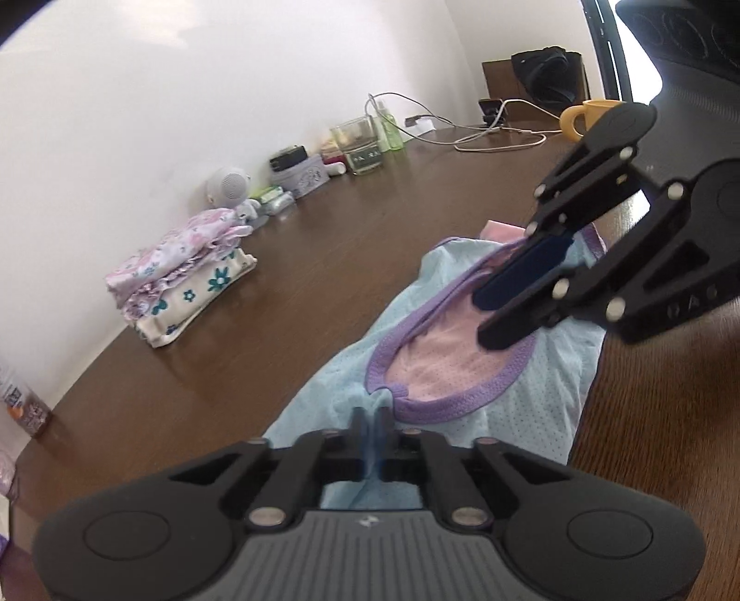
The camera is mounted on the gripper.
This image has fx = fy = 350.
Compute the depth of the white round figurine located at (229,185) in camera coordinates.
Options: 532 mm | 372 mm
532 mm
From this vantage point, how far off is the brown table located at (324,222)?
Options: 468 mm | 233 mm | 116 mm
468 mm
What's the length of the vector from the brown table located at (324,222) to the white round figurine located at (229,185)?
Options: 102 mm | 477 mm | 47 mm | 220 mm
220 mm
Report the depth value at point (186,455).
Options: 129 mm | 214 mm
214 mm
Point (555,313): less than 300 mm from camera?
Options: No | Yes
Yes
